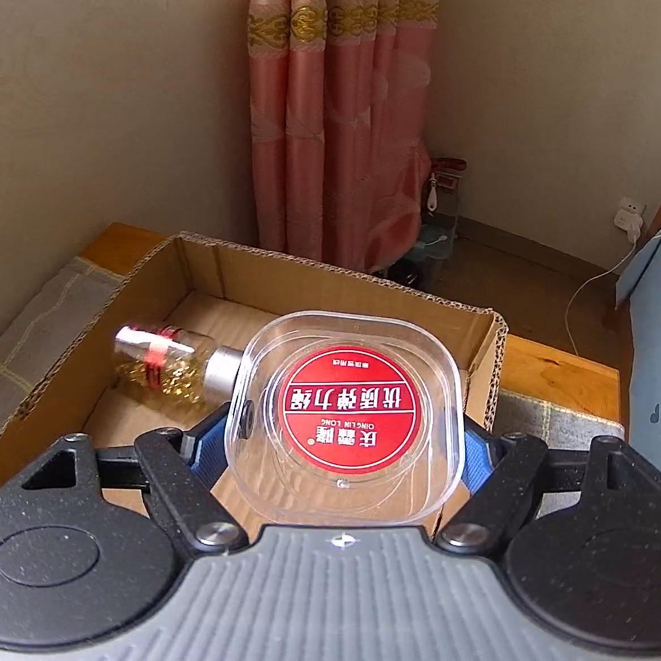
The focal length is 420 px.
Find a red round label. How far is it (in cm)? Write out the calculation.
Position in the image: (352, 415)
Edges: (280, 413), (420, 407)
Apparent span = √((420 − 280)² + (413 − 407)²) = 140 px
True span ≈ 4.0 cm
Distance from the camera = focal length × true span / apparent span = 420 × 4.0 / 140 = 12.0 cm
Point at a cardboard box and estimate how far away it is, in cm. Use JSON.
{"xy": [223, 291], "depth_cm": 33.4}
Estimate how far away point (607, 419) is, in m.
0.296
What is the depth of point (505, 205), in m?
1.216
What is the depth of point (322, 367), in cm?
12.2
